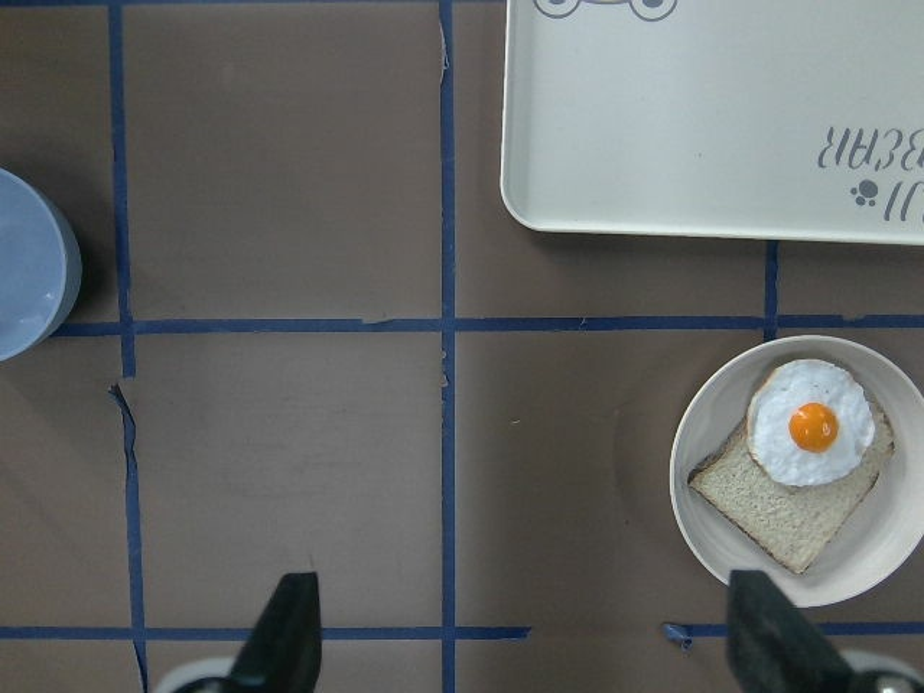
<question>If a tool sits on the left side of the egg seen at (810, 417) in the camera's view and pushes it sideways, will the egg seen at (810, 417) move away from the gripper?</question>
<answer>yes</answer>
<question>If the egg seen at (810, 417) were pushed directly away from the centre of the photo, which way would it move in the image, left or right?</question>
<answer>right</answer>
